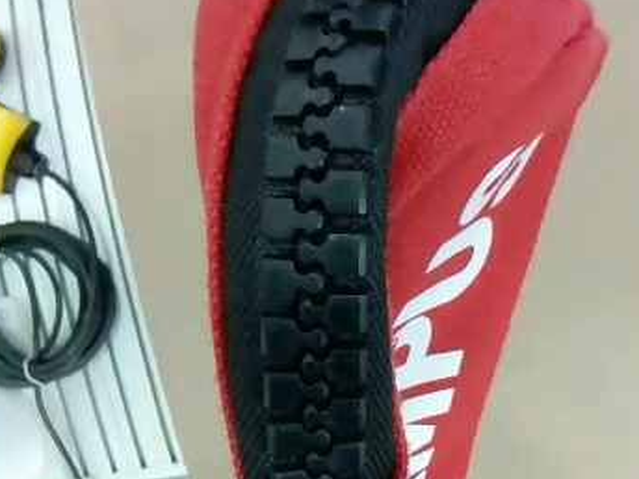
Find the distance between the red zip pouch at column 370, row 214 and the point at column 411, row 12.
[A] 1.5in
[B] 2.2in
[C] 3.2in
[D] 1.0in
[D]
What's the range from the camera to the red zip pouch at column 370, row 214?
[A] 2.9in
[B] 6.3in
[A]
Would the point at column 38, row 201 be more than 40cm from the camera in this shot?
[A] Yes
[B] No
[A]
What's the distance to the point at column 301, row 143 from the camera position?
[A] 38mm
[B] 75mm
[B]
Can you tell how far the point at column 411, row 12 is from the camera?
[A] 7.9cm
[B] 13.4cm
[A]
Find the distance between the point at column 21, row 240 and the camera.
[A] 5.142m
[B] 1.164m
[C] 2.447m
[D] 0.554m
[D]
